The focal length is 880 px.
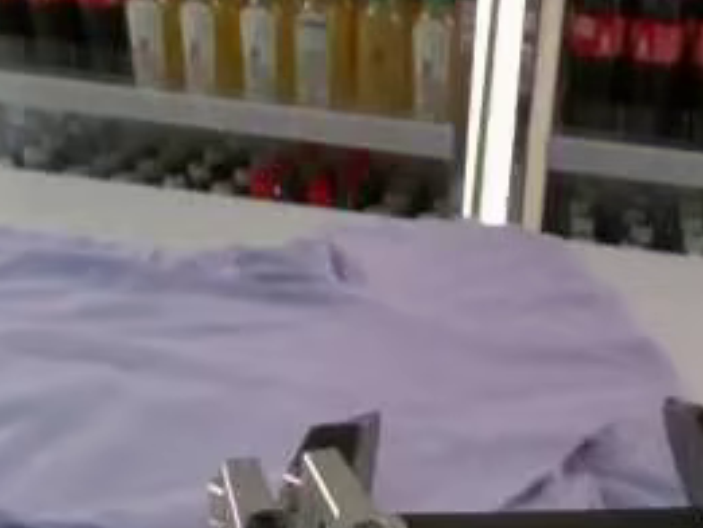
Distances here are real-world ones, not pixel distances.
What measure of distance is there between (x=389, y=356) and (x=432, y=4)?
0.71 meters

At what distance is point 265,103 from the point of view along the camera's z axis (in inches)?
43.75

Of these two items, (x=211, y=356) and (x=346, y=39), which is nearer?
(x=211, y=356)

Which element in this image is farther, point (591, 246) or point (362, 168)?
point (362, 168)

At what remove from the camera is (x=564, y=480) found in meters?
0.32

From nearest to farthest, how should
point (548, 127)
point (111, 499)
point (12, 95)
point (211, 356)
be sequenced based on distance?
1. point (111, 499)
2. point (211, 356)
3. point (548, 127)
4. point (12, 95)

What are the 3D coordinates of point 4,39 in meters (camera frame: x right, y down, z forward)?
(-0.436, -0.290, 1.214)

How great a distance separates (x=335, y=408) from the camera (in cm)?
36.4

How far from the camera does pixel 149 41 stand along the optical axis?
3.742 ft

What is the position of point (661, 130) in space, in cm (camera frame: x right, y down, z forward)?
(36.3, -15.6, 98.6)

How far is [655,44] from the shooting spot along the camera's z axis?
3.109 ft

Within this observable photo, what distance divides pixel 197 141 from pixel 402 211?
0.37m

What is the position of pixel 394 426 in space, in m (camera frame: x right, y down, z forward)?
(0.018, 0.064, 0.352)

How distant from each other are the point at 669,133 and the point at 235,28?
54.1cm

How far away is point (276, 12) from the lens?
1.08m

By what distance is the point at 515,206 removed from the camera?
100.9 cm

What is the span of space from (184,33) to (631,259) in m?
0.77

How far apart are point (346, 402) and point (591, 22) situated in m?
0.73

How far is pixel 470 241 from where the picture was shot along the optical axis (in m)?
0.51

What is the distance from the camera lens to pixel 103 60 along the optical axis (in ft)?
3.88

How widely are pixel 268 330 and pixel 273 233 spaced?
12.1 cm

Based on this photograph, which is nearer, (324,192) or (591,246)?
(591,246)

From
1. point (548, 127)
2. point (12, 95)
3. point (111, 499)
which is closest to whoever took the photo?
point (111, 499)
